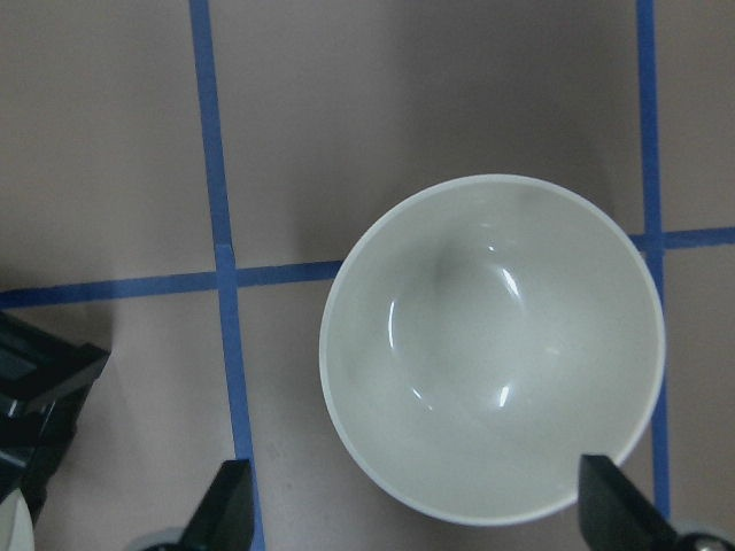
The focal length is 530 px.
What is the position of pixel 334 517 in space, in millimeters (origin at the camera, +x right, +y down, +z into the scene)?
(-20, 129, 282)

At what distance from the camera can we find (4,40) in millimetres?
250

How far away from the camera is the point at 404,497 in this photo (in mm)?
224

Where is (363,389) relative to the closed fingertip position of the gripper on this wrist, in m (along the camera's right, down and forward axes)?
(-0.016, -0.003, 0.094)

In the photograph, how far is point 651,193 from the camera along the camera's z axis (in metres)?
0.276

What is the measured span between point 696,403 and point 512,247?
0.453 feet

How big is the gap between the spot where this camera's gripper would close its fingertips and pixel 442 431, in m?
0.110

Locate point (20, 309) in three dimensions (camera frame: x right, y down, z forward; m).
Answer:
(-0.175, 0.017, 0.262)

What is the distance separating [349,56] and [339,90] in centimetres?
1.7

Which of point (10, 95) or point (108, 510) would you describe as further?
point (108, 510)

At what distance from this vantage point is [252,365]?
27.1cm

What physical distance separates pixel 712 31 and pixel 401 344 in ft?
0.743

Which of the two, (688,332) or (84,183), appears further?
(688,332)

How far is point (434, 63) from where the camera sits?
0.264 meters

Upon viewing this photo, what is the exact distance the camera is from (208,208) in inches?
10.38

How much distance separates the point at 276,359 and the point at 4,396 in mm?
115

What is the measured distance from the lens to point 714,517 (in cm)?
29.4

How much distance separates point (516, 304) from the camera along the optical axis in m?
0.273

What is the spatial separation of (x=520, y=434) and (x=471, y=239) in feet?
0.326

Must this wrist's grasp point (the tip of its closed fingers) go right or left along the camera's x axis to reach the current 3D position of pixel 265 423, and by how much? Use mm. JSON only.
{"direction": "left", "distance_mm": 67}

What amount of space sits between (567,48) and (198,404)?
0.260 metres

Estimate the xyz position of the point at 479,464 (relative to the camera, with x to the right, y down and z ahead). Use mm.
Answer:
(51, 91, 254)

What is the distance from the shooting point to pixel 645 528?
0.361ft

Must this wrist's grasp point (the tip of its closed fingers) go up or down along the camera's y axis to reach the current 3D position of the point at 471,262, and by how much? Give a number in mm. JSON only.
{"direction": "up", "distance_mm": 65}
